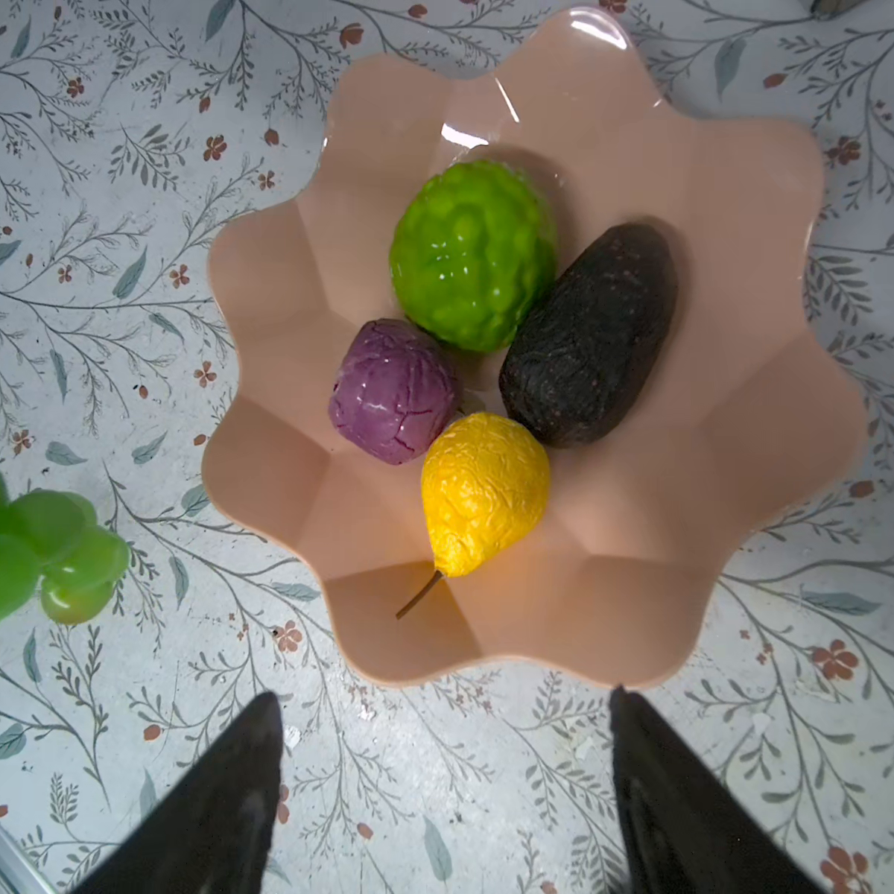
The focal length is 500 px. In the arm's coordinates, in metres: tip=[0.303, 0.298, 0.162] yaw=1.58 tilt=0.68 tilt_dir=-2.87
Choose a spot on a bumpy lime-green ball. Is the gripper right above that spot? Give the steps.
Bumpy lime-green ball: at (473, 243)
Spot straight below the gripper: (502, 627)
Error right in the image ≈ -0.004 m
Error up in the image ≈ 0.131 m
Image right, in the arm's axes = (cos(yaw), sin(yaw)) = (cos(1.58), sin(1.58)) = (-0.009, 1.000)
Image up, in the arm's axes = (-sin(yaw), cos(yaw)) = (-1.000, -0.009)
Move = error right · image right + error up · image up = -0.004 · (-0.009, 1.000) + 0.131 · (-1.000, -0.009) = (-0.131, -0.005) m
Goal = tip + move = (0.303, 0.298) + (-0.131, -0.005) = (0.172, 0.293) m
Length of the move = √((-0.131)² + (-0.005)²) = 0.131 m
Lined up (within 0.02 m)? 0.131 ≥ 0.02, so no
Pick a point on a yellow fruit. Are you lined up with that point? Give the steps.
Yellow fruit: at (488, 467)
Spot straight below the gripper: (502, 627)
Error right in the image ≈ -0.002 m
Error up in the image ≈ 0.056 m
Image right, in the arm's axes = (cos(yaw), sin(yaw)) = (cos(1.58), sin(1.58)) = (-0.009, 1.000)
Image up, in the arm's axes = (-sin(yaw), cos(yaw)) = (-1.000, -0.009)
Move = error right · image right + error up · image up = -0.002 · (-0.009, 1.000) + 0.056 · (-1.000, -0.009) = (-0.056, -0.003) m
Goal = tip + move = (0.303, 0.298) + (-0.056, -0.003) = (0.247, 0.295) m
Length of the move = √((-0.056)² + (-0.003)²) = 0.056 m
Lined up (within 0.02 m)? 0.056 ≥ 0.02, so no
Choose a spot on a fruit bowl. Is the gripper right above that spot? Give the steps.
Fruit bowl: at (741, 430)
Spot straight below the gripper: (502, 627)
Error right in the image ≈ 0.092 m
Error up in the image ≈ 0.069 m
Image right, in the arm's axes = (cos(yaw), sin(yaw)) = (cos(1.58), sin(1.58)) = (-0.009, 1.000)
Image up, in the arm's axes = (-sin(yaw), cos(yaw)) = (-1.000, -0.009)
Move = error right · image right + error up · image up = 0.092 · (-0.009, 1.000) + 0.069 · (-1.000, -0.009) = (-0.070, 0.091) m
Goal = tip + move = (0.303, 0.298) + (-0.070, 0.091) = (0.233, 0.389) m
Length of the move = √((-0.070)² + 0.091²) = 0.115 m
Lined up (within 0.02 m)? 0.115 ≥ 0.02, so no
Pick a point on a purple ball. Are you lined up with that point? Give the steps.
Purple ball: at (394, 392)
Spot straight below the gripper: (502, 627)
Error right in the image ≈ -0.038 m
Error up in the image ≈ 0.084 m
Image right, in the arm's axes = (cos(yaw), sin(yaw)) = (cos(1.58), sin(1.58)) = (-0.009, 1.000)
Image up, in the arm's axes = (-sin(yaw), cos(yaw)) = (-1.000, -0.009)
Move = error right · image right + error up · image up = -0.038 · (-0.009, 1.000) + 0.084 · (-1.000, -0.009) = (-0.084, -0.039) m
Goal = tip + move = (0.303, 0.298) + (-0.084, -0.039) = (0.219, 0.259) m
Length of the move = √((-0.084)² + (-0.039)²) = 0.093 m
Lined up (within 0.02 m)? 0.093 ≥ 0.02, so no
